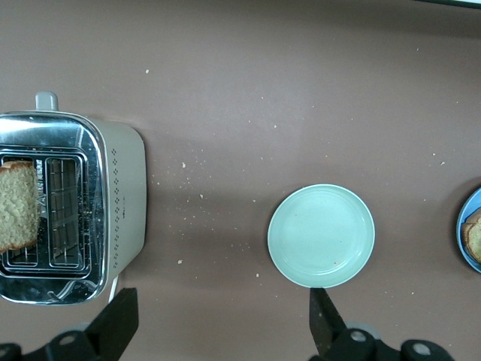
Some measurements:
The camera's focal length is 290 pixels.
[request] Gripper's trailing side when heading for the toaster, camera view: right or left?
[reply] right
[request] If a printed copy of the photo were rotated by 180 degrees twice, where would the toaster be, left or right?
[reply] left
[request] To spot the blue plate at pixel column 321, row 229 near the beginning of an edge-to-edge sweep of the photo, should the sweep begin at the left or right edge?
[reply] right
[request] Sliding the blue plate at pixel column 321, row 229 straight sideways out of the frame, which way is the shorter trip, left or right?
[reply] right
